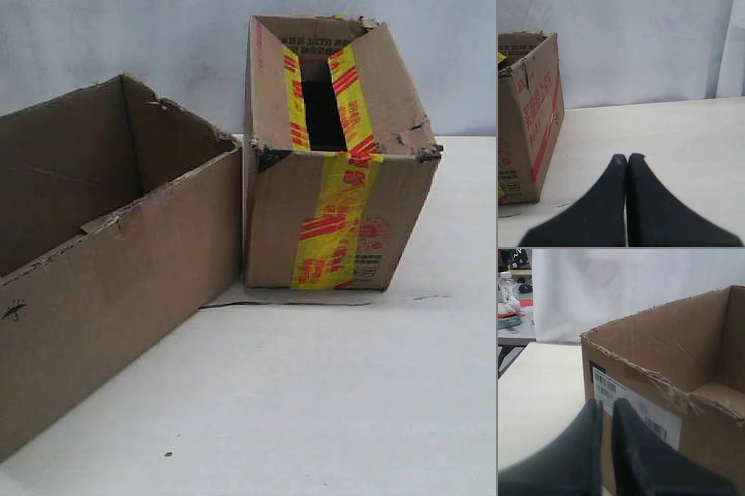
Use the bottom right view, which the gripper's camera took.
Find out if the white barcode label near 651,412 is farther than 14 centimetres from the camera Yes
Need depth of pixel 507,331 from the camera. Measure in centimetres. Approximately 77.9 centimetres.
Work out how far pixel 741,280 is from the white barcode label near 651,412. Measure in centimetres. Roughly 54.5 centimetres in a straight line.
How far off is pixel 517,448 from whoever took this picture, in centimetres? Around 36.9 centimetres.
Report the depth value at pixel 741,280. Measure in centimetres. About 60.3 centimetres from the camera.
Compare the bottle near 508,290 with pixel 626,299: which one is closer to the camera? Should be pixel 626,299.
